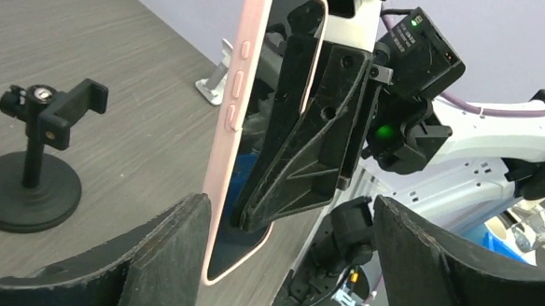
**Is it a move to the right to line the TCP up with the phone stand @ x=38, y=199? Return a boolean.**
false

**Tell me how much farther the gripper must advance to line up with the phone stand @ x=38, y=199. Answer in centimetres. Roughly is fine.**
16

